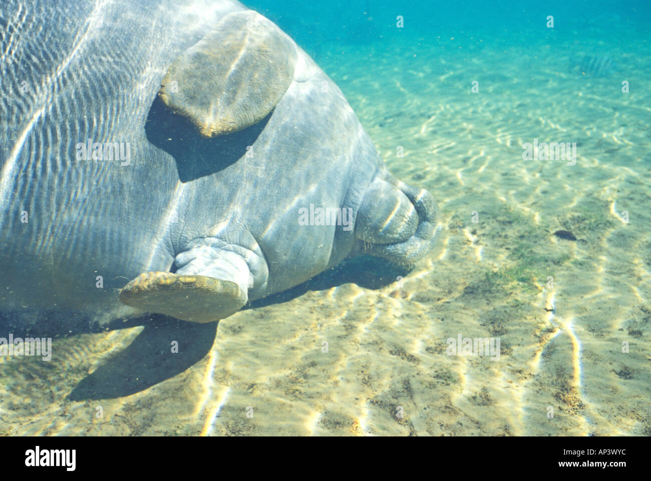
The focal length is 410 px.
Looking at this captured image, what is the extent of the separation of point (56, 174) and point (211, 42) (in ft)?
5.07

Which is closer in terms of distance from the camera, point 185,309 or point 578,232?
point 185,309

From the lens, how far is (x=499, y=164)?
7.96 metres

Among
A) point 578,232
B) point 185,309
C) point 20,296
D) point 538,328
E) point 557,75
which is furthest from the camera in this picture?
point 557,75

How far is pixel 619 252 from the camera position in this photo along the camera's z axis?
4992 mm

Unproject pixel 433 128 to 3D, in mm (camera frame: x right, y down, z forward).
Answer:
(2894, -2995, 10977)

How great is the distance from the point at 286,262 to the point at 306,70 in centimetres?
182

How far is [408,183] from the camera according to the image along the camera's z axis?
7.29m

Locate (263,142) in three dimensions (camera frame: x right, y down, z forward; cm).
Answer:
(-52, -82, 347)

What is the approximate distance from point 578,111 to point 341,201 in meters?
11.0

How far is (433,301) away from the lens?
429 cm

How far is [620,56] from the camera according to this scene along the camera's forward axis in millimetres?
19812

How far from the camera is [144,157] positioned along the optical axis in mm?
3133

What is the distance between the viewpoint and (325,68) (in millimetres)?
23062

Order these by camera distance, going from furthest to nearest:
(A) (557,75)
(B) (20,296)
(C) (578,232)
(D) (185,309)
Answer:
1. (A) (557,75)
2. (C) (578,232)
3. (B) (20,296)
4. (D) (185,309)

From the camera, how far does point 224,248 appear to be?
11.0 feet

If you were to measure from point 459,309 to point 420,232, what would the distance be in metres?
0.91

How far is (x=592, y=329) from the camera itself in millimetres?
3715

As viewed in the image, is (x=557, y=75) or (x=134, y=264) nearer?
(x=134, y=264)

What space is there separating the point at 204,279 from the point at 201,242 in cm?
91

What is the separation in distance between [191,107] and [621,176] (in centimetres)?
737

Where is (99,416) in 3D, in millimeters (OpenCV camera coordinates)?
(-1500, 1170, 2729)

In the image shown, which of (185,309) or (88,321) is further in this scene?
(88,321)
